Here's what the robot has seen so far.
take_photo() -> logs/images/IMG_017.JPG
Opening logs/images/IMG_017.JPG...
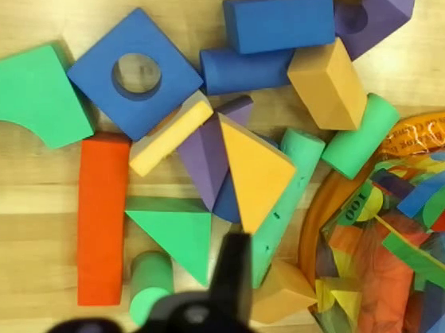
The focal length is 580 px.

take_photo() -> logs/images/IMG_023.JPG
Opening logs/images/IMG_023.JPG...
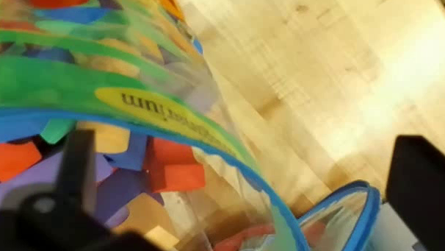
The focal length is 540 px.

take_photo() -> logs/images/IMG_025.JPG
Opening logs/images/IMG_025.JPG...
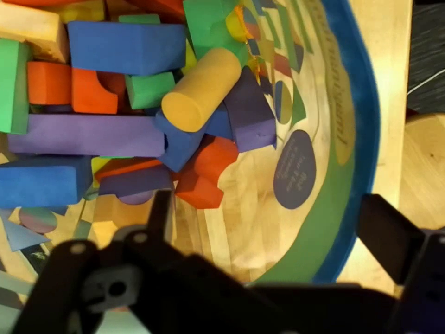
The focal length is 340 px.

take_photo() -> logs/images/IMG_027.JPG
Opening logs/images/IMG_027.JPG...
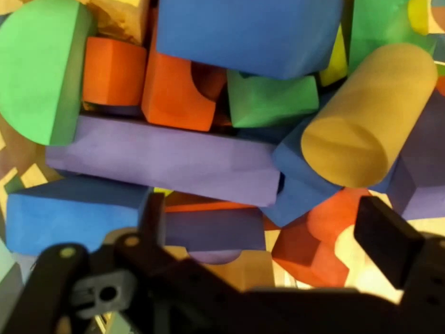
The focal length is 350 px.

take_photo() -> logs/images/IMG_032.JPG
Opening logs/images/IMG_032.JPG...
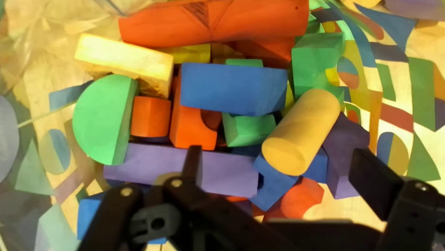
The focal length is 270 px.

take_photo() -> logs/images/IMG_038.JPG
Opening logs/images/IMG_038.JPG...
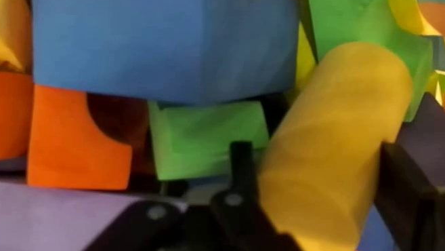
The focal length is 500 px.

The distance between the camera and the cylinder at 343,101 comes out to 0.168 m.
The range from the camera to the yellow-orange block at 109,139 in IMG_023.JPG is 0.366 m.
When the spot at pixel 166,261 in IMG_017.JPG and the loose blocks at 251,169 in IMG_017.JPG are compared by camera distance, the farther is the spot at pixel 166,261 in IMG_017.JPG.
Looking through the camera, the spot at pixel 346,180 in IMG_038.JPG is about 0.149 m away.
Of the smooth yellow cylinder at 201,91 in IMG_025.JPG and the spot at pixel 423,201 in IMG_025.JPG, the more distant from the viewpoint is the spot at pixel 423,201 in IMG_025.JPG.
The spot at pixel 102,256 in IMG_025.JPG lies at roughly 0.108 m from the camera.
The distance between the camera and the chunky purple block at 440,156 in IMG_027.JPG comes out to 0.193 m.
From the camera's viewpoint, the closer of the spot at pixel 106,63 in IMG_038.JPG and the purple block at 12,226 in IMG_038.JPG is the spot at pixel 106,63 in IMG_038.JPG.
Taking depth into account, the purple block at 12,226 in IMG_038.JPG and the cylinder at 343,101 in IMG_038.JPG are 0.142 m apart.
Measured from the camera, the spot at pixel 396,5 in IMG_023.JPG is 0.564 m away.
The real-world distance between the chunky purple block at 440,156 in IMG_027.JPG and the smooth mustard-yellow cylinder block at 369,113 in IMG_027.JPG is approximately 0.066 m.
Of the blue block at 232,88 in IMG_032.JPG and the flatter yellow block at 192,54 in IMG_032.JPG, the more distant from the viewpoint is the flatter yellow block.
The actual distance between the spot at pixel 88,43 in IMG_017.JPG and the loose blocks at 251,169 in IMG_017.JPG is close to 0.167 m.
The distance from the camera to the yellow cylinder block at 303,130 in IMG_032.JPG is 0.211 m.
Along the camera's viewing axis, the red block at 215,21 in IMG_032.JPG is 0.219 m out.
